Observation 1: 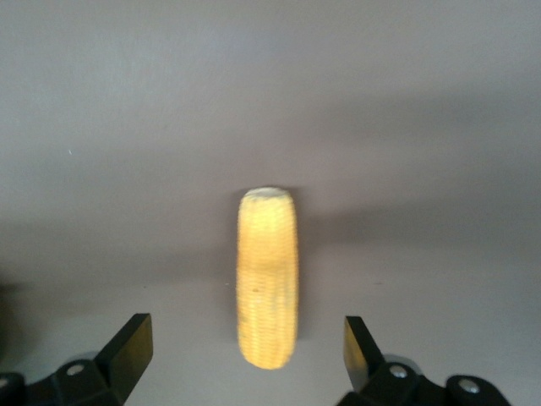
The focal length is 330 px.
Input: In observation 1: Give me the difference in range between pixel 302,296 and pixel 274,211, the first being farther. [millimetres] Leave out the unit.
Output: 65
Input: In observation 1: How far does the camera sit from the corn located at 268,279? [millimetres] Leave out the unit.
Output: 244
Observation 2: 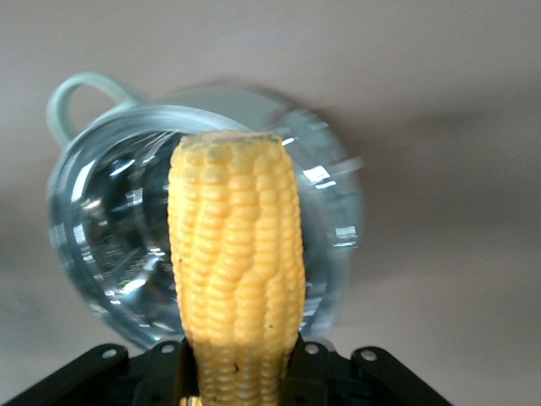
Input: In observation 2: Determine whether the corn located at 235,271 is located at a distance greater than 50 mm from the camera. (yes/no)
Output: yes
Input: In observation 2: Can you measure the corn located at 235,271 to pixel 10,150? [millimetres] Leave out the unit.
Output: 456
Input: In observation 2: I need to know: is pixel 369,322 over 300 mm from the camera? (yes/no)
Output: yes
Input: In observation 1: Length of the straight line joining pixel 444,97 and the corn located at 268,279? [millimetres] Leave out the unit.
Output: 185
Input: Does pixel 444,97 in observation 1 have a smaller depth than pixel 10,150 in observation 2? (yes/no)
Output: yes
